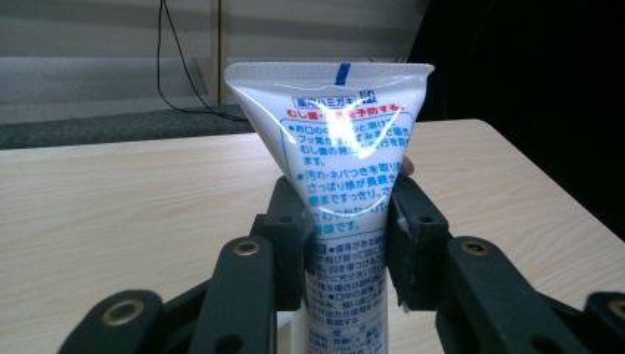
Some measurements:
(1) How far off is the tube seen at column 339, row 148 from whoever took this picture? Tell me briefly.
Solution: That's 88 mm.
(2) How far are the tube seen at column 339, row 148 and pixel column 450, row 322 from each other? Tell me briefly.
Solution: I'd say 49 mm.
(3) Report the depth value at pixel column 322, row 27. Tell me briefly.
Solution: I'd say 1435 mm.
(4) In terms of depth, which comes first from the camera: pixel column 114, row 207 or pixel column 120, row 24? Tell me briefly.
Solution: Looks like pixel column 114, row 207.
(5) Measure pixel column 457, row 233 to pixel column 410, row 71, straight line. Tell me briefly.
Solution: Looks like 323 mm.
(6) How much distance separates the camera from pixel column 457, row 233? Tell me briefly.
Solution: Looks like 368 mm.
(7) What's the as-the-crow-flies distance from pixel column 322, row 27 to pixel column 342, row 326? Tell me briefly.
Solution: Close to 1526 mm.
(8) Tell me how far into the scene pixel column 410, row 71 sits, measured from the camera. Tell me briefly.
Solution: The depth is 93 mm.
